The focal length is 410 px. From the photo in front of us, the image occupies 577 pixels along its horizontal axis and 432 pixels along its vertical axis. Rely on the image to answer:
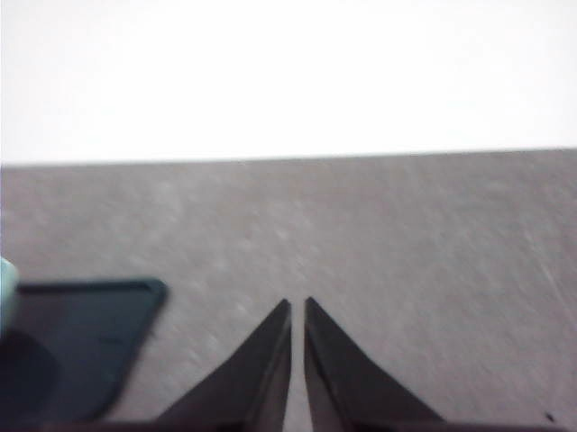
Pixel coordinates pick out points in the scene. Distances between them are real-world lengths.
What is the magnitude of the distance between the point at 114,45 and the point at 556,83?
0.73 metres

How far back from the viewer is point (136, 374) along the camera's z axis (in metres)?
0.31

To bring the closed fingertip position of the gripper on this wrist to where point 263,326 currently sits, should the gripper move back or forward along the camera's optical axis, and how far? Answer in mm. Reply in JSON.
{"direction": "back", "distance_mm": 21}

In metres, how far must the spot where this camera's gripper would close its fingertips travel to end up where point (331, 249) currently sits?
0.34

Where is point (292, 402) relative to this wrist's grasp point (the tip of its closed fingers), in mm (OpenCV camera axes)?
(-3, 101, 160)

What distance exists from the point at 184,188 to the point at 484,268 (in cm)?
42.9

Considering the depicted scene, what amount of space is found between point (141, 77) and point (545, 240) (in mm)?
639

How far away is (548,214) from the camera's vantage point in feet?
1.69

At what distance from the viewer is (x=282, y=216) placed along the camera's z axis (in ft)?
1.75

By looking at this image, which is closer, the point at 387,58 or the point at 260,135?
the point at 387,58

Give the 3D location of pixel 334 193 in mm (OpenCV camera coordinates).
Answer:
(56, -31, 591)

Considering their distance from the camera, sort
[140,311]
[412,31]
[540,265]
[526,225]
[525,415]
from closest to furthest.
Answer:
[525,415] → [140,311] → [540,265] → [526,225] → [412,31]

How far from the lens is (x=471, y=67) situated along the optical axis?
2.181 ft

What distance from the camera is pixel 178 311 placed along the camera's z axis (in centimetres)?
37.0

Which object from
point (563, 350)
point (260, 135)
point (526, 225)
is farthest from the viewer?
point (260, 135)

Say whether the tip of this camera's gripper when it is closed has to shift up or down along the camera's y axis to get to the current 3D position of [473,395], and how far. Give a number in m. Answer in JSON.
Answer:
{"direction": "down", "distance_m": 0.096}

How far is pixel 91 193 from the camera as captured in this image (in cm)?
61.6

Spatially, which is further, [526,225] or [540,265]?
[526,225]

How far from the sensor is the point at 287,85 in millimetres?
684

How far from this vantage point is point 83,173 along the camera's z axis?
0.69 metres

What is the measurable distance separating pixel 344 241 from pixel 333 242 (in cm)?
1.4

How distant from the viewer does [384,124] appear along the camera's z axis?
2.331 feet

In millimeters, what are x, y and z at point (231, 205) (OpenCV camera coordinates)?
(-90, -13, 564)

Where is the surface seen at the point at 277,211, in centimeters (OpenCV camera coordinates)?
(-2.5, -0.4, 54.3)

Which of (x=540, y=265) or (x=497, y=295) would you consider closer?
(x=497, y=295)

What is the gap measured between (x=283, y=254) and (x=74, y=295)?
21.0 centimetres

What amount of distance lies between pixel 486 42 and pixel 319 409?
2.311 ft
